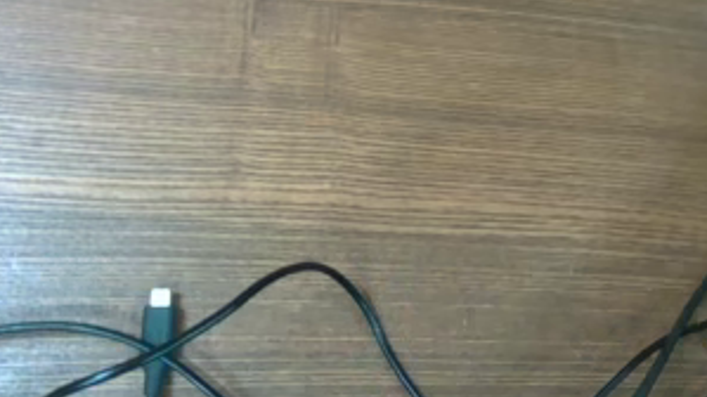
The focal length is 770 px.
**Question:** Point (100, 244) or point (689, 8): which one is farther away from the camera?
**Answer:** Point (689, 8).

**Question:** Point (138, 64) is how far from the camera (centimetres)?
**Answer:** 34.3 centimeters.

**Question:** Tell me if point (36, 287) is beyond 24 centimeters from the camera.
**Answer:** Yes.

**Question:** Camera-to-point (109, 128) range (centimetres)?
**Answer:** 33.5 centimeters.

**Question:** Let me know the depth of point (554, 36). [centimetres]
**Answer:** 36.2 centimeters.

